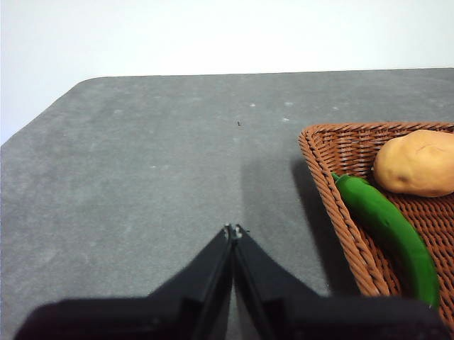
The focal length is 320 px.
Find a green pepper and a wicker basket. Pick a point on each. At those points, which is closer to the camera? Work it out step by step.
Green pepper: pixel (384, 221), depth ~ 25.8 cm
Wicker basket: pixel (339, 148), depth ~ 36.2 cm
Depths: 25.8 < 36.2
Closer: green pepper
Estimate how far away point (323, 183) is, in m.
0.262
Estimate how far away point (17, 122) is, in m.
0.784
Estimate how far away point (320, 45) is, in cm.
73.4
